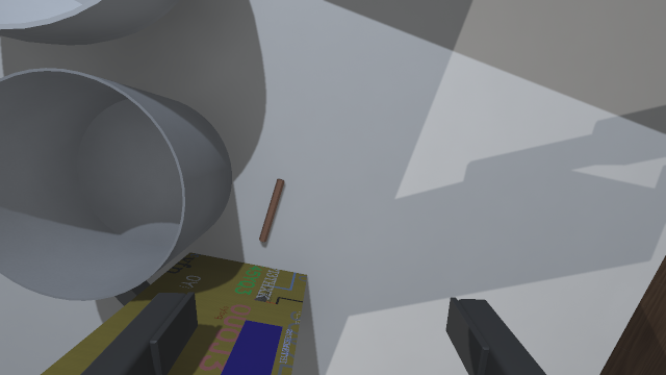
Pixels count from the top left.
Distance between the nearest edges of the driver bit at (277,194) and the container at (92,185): 27 mm
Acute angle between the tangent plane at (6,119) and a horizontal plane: 89 degrees
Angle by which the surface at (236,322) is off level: 90 degrees
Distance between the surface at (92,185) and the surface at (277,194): 120 mm
